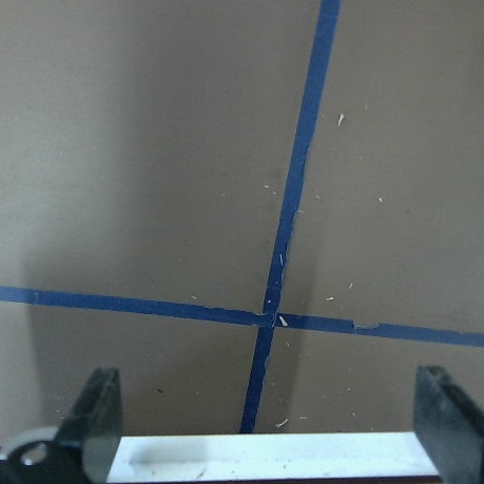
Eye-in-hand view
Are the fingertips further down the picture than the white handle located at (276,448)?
No
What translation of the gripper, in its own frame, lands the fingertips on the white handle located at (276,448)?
0.5 centimetres to the right, 4.1 centimetres down, 1.9 centimetres forward
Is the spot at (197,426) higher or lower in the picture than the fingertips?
Lower
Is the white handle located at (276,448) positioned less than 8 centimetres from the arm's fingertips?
Yes
